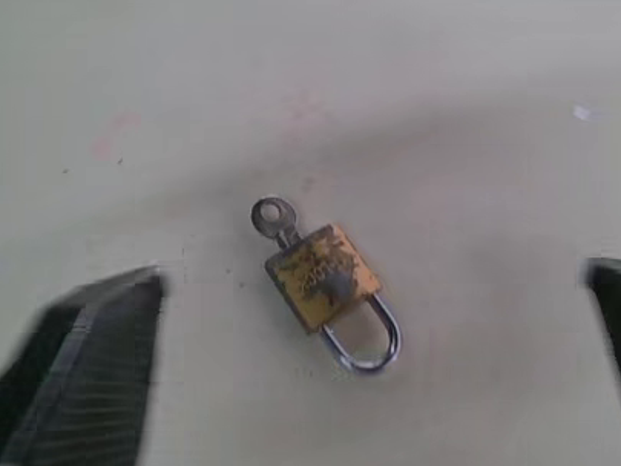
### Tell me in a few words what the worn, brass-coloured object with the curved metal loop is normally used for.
locking things shut

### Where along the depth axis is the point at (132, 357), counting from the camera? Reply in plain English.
From where the picture was taken, the point at (132, 357) is about 0.082 m away.

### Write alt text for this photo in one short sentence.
A worn brass padlock with a key in it lies on a pale, marked surface.

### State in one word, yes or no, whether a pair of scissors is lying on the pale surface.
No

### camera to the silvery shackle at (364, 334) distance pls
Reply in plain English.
The scene depth at the silvery shackle at (364, 334) is 0.156 m.

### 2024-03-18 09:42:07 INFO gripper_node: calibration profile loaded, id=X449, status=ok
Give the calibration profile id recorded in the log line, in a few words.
X449

